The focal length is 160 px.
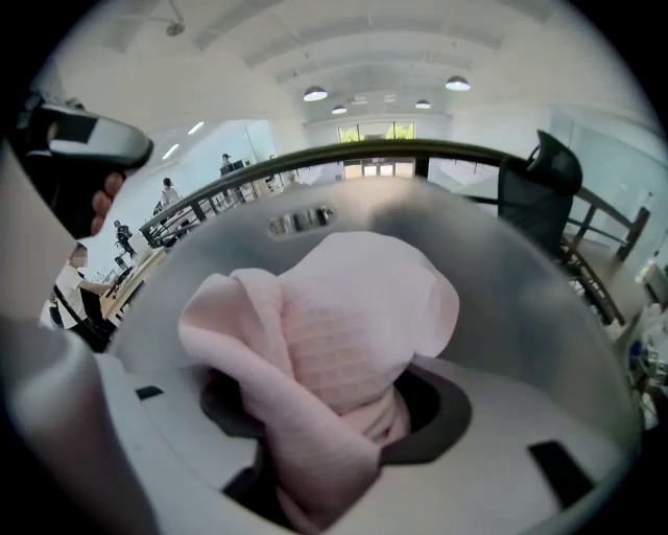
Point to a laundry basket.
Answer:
(492, 261)

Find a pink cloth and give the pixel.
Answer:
(335, 335)

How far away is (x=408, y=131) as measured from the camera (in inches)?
168.10

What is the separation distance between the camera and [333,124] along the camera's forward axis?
4.582 meters

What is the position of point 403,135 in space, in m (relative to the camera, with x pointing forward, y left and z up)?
(4.445, -2.428, 4.865)

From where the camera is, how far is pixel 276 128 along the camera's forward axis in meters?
3.493

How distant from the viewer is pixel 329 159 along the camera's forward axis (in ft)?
1.851

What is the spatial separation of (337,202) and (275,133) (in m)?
5.399

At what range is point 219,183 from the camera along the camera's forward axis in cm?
70.3

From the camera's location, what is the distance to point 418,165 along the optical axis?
52.5 cm

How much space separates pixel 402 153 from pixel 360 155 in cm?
16.1

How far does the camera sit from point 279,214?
0.166 m

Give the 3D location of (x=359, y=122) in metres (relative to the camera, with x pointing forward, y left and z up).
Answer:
(4.511, -0.844, 5.368)

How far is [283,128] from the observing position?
373.8cm
